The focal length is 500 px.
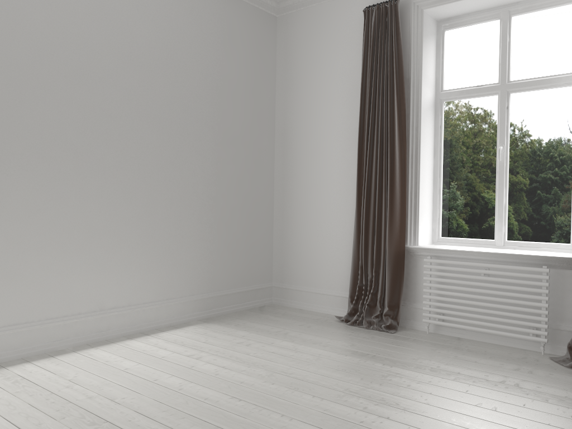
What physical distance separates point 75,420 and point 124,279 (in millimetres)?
1555

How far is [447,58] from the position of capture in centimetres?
425

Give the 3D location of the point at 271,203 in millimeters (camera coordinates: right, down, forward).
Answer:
(-149, -115, 4980)

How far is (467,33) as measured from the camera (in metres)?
4.14

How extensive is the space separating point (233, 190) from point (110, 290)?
1.46 m

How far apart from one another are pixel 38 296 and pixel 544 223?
144 inches

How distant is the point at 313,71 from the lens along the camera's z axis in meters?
4.70

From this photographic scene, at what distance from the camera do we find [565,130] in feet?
12.1

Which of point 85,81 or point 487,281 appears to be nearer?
point 85,81

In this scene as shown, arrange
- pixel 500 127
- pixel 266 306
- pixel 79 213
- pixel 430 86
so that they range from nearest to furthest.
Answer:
pixel 79 213 → pixel 500 127 → pixel 430 86 → pixel 266 306

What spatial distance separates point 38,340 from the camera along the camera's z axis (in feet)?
10.5

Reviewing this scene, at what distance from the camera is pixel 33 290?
318 centimetres

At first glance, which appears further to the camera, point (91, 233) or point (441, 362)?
point (91, 233)

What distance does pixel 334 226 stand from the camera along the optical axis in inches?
179

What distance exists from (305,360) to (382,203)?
1.55 m

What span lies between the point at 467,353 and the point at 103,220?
8.90ft

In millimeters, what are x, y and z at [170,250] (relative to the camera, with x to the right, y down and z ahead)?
(-940, 292, 4018)

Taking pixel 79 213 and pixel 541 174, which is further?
pixel 541 174

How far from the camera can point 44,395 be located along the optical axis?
8.27 ft

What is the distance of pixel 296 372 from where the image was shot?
2929 millimetres

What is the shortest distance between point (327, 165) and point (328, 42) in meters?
1.13

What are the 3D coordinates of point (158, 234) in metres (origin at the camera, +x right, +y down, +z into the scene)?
(-1.01, 0.16, 3.92)

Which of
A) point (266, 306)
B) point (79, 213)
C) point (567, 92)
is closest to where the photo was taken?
point (79, 213)
